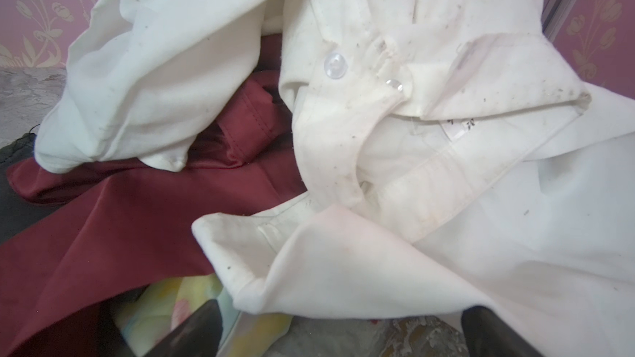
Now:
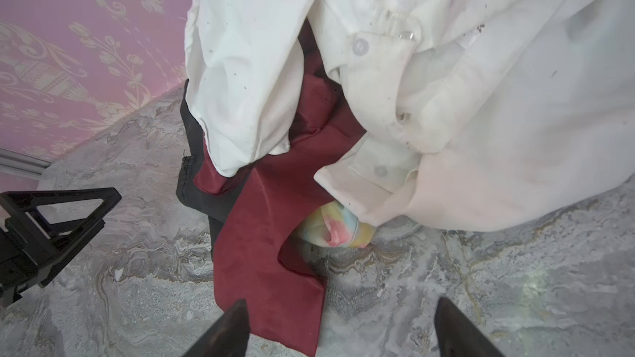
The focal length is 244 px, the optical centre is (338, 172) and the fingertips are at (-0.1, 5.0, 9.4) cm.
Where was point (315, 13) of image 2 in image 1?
[293, 13]
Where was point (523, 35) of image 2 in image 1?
[514, 151]
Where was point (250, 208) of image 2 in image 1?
[54, 239]
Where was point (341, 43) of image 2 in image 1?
[313, 51]
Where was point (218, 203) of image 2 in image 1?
[21, 216]
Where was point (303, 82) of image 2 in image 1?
[242, 85]
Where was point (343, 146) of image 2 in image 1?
[265, 201]
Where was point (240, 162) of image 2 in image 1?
[76, 149]
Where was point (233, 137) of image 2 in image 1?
[82, 101]
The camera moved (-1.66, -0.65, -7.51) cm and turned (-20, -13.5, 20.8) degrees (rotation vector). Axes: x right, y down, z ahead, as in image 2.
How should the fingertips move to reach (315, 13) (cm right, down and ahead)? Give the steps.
Match in image 1: (293, 13)
Lens distortion: small
Corrected for the turn = (293, 13) rotated by (20, 13.5, -20.8) degrees = (258, -107)
Shift in y = -107 - 13 = -120 px
Pixels from centre = -107 - 172 = -279 px
Depth = (focal length * move down - pixels from centre * move ahead) / shift = (244 * (-0.65) - (-279) * (-7.51)) / (-120) = (-158.6 - 2095.29) / (-120) = -2253.89 / (-120) = 18.8 cm
Right of the camera ≈ -1.8 cm
Down from the camera ≈ -11.5 cm
From the fingertips = (right, down, depth) - fingertips = (-1.8, -11.5, 18.8) - (-0.1, 5.0, 9.4) = (-1.7, -16.5, 9.4) cm
If I closed now, would that point be between the fingertips? no
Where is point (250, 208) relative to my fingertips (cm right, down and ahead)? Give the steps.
Match in image 1: (54, 239)
Lens distortion: small
Corrected for the turn = (54, 239) rotated by (20, 13.5, -20.8) degrees = (193, 213)
Shift in x = 193 - 250 = -57 px
Pixels from centre = 193 - 338 = -145 px
Depth = (focal length * move right - pixels from centre * move ahead) / shift = (244 * (-1.66) - (-145) * (-7.51)) / (-57) = (-405.04 - 1088.95) / (-57) = -1493.99 / (-57) = 26.2 cm
Right of the camera ≈ -9.5 cm
Down from the camera ≈ 3.6 cm
From the fingertips = (right, down, depth) - fingertips = (-9.5, 3.6, 26.2) - (-0.1, 5.0, 9.4) = (-9.4, -1.4, 16.8) cm
If I closed now, would that point be between the fingertips? no
